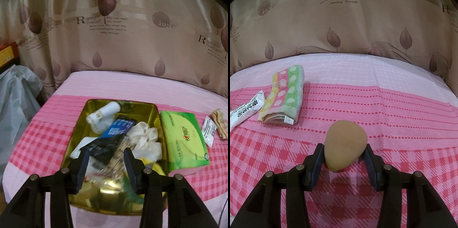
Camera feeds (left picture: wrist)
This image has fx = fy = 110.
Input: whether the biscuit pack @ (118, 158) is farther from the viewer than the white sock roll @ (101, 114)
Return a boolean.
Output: false
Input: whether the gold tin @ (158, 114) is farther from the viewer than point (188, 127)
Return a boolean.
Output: true
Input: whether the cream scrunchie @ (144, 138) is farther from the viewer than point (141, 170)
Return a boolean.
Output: true
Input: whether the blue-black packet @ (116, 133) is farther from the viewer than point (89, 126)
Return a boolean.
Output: false
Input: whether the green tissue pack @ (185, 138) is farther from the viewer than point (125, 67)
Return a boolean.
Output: false
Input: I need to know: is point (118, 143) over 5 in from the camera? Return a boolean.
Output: true
